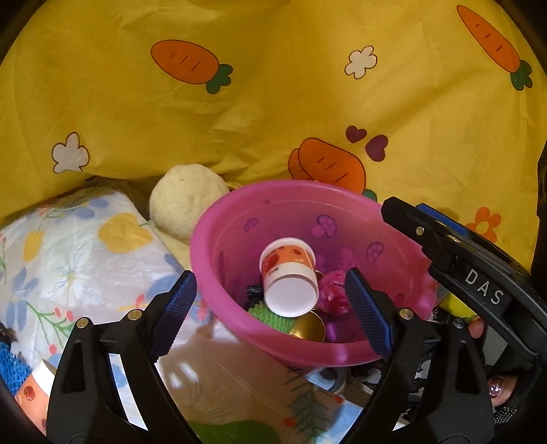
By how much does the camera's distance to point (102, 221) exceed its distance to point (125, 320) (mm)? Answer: 158
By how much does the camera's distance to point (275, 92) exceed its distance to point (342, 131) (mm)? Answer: 59
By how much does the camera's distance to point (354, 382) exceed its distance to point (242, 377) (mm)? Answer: 118
